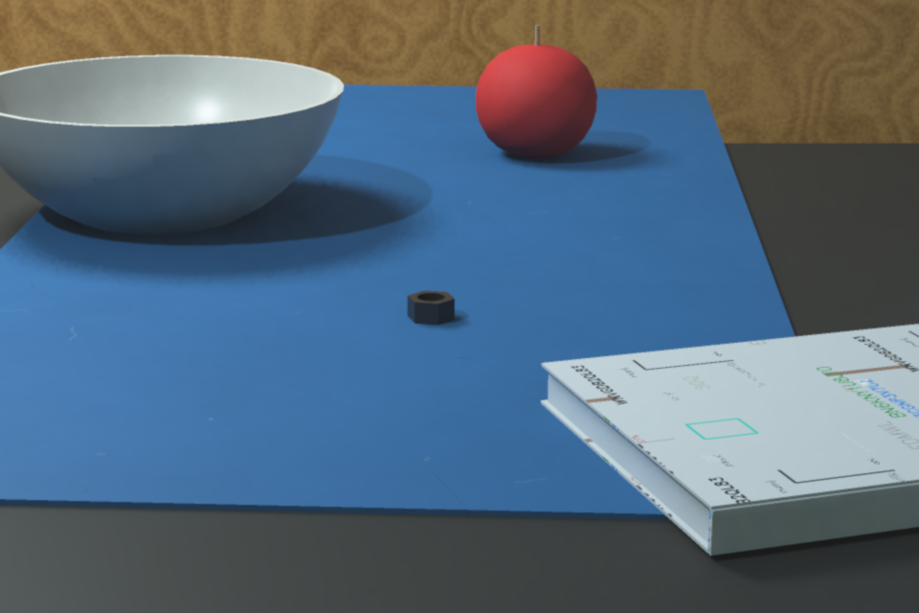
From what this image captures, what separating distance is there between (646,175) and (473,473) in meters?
0.41

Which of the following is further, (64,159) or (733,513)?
(64,159)

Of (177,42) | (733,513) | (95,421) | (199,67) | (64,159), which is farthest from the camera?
(177,42)

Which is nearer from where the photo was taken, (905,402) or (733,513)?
(733,513)

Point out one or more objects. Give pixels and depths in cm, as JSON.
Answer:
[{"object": "bowl", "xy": [162, 158], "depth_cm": 84.6}]

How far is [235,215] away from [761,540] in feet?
1.27

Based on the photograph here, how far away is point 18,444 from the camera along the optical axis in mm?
649

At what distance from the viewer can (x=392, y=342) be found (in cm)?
75.2

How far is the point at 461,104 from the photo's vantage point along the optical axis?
1178 millimetres

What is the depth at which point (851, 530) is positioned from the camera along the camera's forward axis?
0.58 metres

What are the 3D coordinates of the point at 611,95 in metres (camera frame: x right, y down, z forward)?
(0.090, -0.125, 1.209)

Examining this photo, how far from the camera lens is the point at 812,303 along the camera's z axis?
81.0 cm

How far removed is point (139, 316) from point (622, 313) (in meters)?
0.19

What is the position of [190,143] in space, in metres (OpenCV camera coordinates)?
(-0.111, -0.067, 0.844)

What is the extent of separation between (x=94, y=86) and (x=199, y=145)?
158 millimetres

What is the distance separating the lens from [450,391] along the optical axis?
701mm

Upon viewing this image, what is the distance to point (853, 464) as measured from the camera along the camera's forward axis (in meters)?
0.60

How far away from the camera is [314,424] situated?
668 mm
